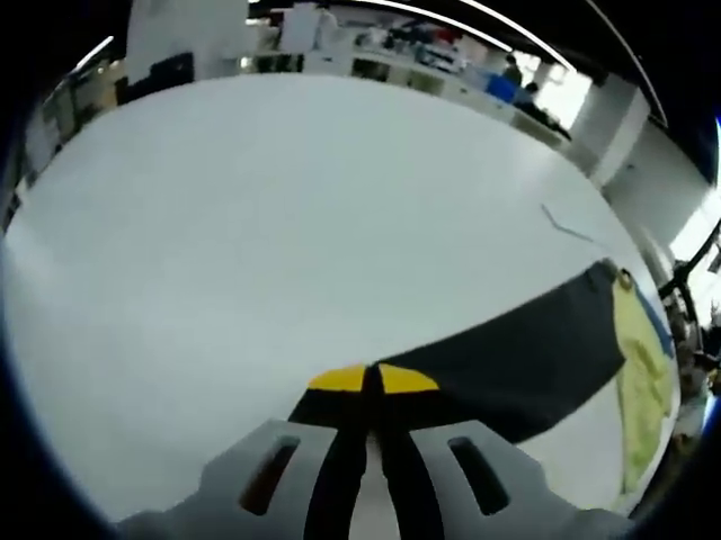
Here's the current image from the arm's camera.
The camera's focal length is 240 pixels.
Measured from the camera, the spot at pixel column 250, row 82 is 44 centimeters away.
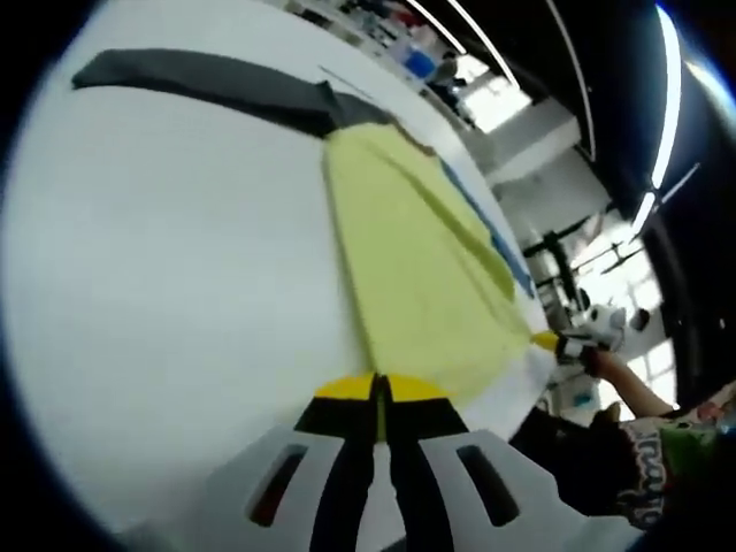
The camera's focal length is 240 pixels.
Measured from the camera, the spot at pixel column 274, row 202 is 14 centimeters away.
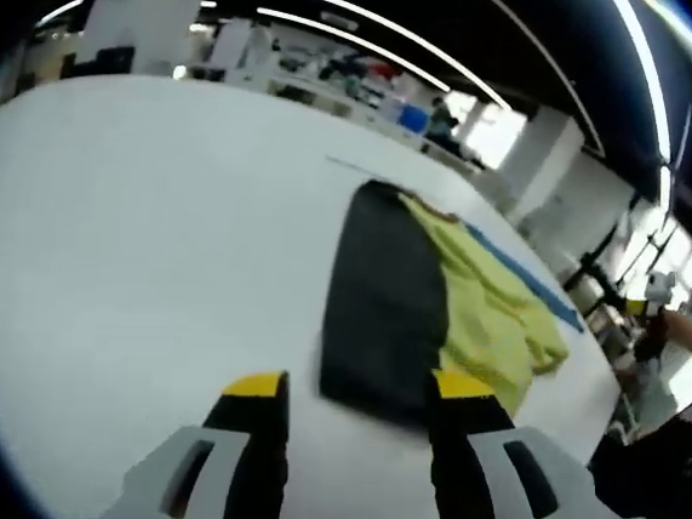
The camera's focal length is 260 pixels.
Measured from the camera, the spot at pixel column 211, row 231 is 19 centimeters away.
